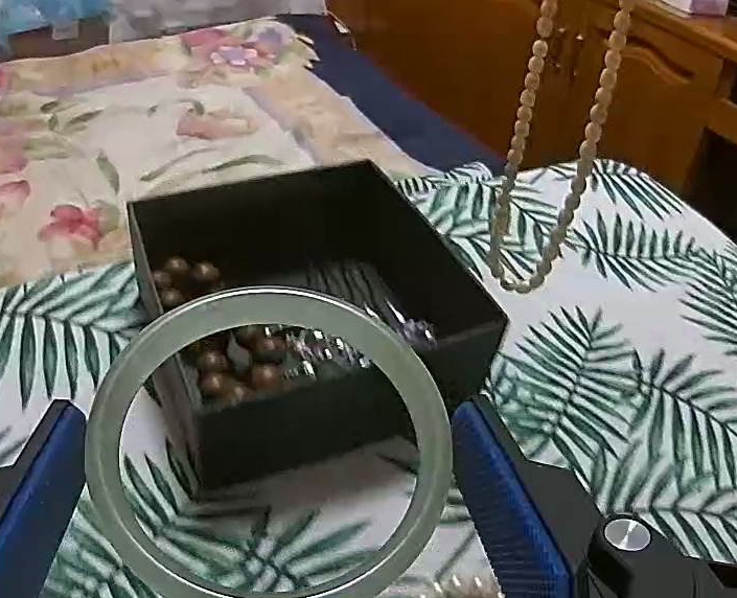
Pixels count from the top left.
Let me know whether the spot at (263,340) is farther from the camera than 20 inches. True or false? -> false
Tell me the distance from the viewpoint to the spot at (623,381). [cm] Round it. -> 31 centimeters
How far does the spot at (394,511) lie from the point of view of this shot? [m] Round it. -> 0.25 meters
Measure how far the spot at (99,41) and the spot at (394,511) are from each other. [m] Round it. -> 1.82 meters
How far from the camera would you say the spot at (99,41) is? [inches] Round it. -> 65 inches
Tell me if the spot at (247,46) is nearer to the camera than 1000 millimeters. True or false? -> false
